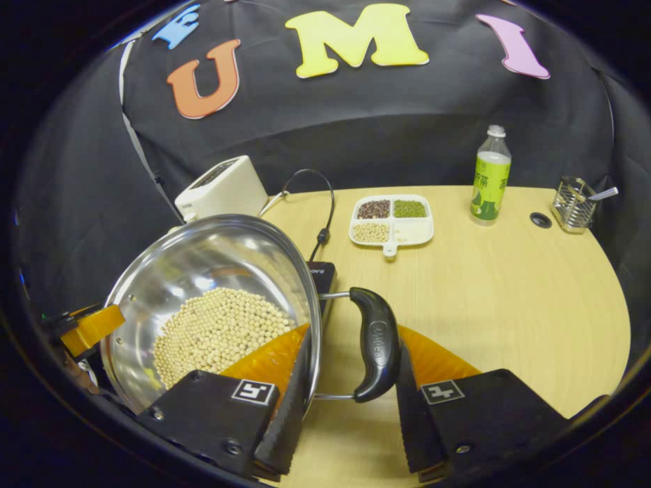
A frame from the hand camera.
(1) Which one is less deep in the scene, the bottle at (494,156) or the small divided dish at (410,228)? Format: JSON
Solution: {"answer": "bottle"}
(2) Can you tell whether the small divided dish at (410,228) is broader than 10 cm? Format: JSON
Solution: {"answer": true}
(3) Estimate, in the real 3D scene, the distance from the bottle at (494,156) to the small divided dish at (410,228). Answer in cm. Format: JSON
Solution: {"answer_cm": 22.1}
